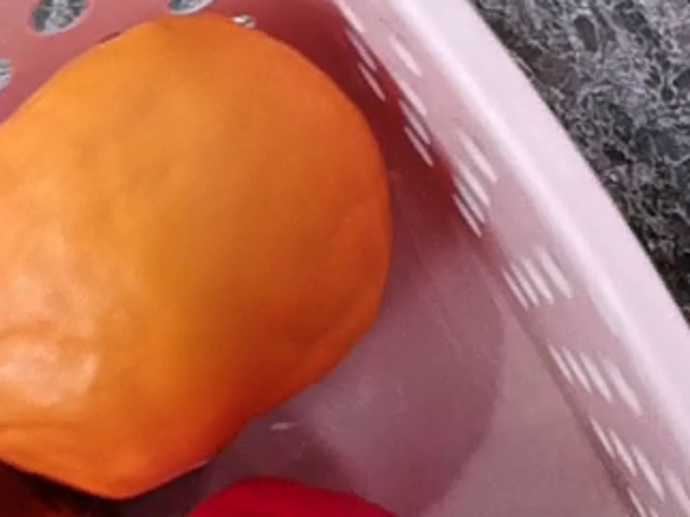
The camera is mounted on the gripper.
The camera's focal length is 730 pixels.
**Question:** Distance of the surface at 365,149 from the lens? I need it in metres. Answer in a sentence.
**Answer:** Along the camera's viewing axis, the surface at 365,149 is 0.101 metres out.

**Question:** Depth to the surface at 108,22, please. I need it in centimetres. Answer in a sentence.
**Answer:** From the viewpoint of this photo, the surface at 108,22 is 9.6 centimetres away.

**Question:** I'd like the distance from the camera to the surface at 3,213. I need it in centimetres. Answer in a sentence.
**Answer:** In this image, the depth of the surface at 3,213 is roughly 8.2 centimetres.

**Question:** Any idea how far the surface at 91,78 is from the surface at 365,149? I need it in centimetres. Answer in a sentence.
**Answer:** The surface at 365,149 lies at a distance from the surface at 91,78 of about 3.8 centimetres.

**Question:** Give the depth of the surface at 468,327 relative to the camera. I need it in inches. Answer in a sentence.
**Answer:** In camera coordinates, the surface at 468,327 has a depth of 5.7 inches.

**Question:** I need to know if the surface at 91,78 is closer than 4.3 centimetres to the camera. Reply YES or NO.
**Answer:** NO.

